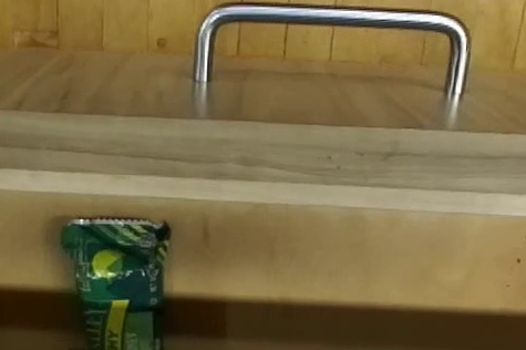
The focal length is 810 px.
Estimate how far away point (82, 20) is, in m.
1.029
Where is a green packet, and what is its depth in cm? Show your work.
Position in the image: (115, 246)
Opposite edges: (76, 289), (162, 294)
Apparent size = sqrt((162 - 76)**2 + (294 - 289)**2) = 86 px
Physical size ~ 4.0 cm
Depth = focal length * physical size / apparent size = 810 * 4.0 / 86 = 37.7 cm
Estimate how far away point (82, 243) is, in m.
0.376
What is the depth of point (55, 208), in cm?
37.5
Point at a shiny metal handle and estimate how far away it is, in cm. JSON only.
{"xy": [234, 13], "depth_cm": 34.4}
